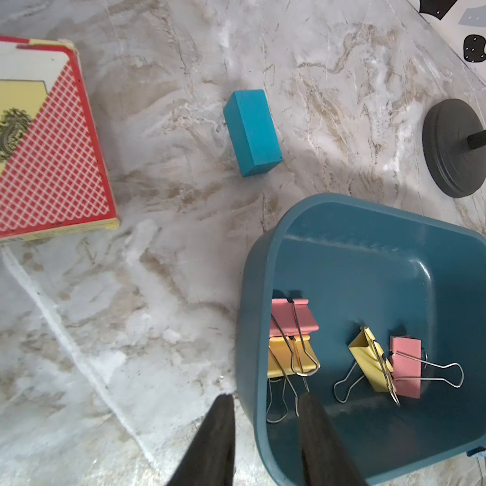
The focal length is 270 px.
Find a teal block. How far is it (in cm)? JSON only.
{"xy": [252, 133], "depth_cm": 19.3}
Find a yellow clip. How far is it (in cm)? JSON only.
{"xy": [367, 358], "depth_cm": 23.2}
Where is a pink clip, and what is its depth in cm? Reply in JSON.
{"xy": [406, 366], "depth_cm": 25.3}
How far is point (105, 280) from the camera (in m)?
0.17
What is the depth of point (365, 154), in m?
0.28
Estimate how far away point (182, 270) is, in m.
0.19
